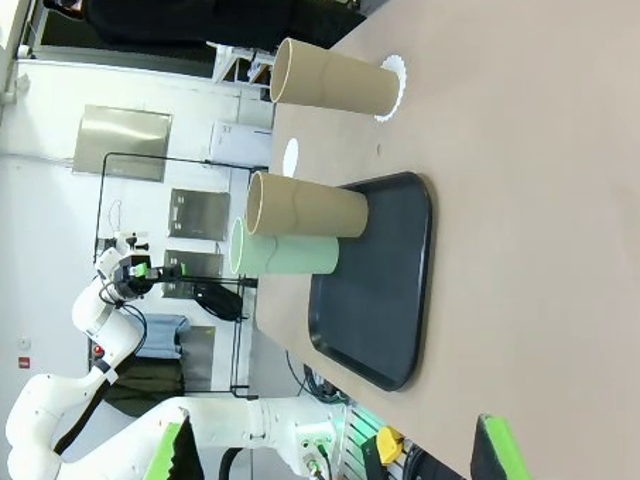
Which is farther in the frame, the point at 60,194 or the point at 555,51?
the point at 60,194

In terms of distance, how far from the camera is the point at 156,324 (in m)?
4.21

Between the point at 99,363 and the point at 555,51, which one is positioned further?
the point at 99,363

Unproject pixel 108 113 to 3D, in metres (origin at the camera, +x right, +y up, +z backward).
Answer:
(-1.839, 1.135, -4.146)

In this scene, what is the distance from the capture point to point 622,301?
1.049 ft

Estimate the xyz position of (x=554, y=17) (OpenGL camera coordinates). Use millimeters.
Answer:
(209, 206, -402)

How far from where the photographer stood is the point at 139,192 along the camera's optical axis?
13.845 feet

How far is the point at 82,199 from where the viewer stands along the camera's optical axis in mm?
4054

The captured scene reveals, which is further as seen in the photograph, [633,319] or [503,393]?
[503,393]

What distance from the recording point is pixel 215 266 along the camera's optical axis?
14.575 feet

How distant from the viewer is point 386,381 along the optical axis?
0.61 meters

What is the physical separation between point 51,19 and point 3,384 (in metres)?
3.30

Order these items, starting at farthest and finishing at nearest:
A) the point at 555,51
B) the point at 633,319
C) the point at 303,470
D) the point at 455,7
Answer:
the point at 303,470 > the point at 455,7 > the point at 555,51 > the point at 633,319

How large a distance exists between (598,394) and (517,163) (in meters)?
0.22

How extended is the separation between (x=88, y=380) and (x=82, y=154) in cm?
351.5

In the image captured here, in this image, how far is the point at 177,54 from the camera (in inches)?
171.04

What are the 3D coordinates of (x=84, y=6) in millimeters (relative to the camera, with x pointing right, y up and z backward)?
(-1166, 1193, -2200)

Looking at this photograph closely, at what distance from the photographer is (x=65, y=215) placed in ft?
13.12

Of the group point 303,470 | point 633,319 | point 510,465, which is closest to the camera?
point 510,465

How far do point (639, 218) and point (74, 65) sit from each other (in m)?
4.71

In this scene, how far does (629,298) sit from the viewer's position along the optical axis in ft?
1.03

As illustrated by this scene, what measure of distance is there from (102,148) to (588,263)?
14.343 ft

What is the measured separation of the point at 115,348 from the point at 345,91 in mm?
823
